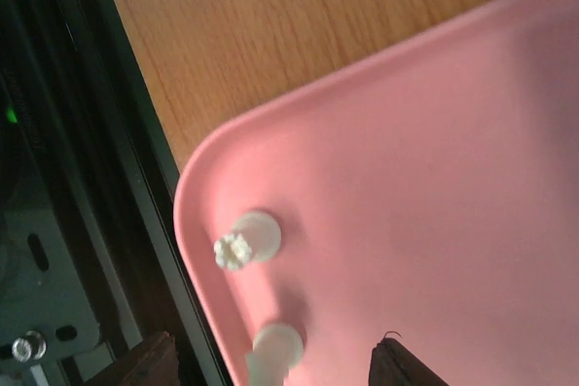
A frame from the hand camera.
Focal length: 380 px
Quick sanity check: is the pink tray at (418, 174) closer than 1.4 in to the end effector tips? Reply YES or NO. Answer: NO
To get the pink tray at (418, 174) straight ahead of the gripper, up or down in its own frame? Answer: up
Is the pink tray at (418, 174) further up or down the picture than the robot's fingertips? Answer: up
